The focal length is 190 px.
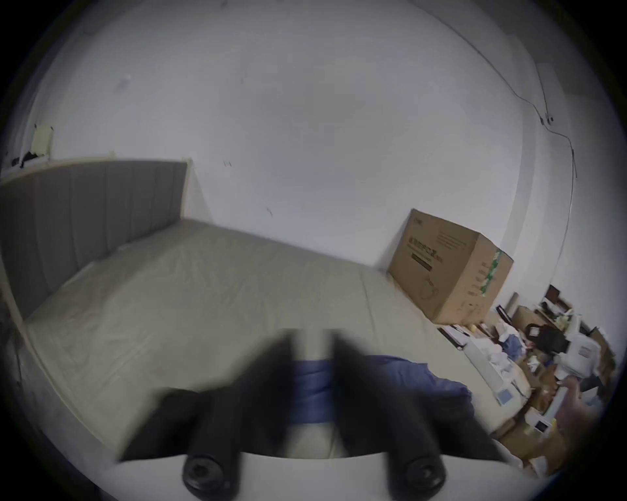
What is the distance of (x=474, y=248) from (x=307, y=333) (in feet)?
2.663

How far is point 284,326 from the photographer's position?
539 mm

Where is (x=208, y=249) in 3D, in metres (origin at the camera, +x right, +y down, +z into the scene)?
(-0.543, -0.010, 0.857)

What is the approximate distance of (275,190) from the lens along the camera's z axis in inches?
42.41

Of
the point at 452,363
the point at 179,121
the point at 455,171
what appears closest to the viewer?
the point at 452,363

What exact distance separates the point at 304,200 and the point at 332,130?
48.0 centimetres

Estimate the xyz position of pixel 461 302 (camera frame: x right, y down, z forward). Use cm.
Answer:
(75.7, 26.2, 73.4)

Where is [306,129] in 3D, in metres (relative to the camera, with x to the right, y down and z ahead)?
(-0.045, -0.739, 0.962)

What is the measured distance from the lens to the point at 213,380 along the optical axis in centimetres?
29.2

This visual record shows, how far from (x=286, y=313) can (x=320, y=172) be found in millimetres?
839

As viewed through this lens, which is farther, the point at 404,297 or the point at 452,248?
the point at 404,297

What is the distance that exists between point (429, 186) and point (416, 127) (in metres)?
0.445

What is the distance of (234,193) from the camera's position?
41.68 inches

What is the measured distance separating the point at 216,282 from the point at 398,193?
1185 mm

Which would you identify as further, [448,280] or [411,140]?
[411,140]

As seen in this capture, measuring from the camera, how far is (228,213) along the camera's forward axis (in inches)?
43.15

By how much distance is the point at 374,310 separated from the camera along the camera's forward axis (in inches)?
31.41

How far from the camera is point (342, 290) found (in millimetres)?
896

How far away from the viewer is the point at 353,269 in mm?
1255

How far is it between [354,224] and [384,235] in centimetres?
23.6

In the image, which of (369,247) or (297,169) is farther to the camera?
(369,247)

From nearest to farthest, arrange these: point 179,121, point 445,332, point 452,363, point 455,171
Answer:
1. point 452,363
2. point 445,332
3. point 179,121
4. point 455,171

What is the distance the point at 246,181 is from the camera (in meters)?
1.042
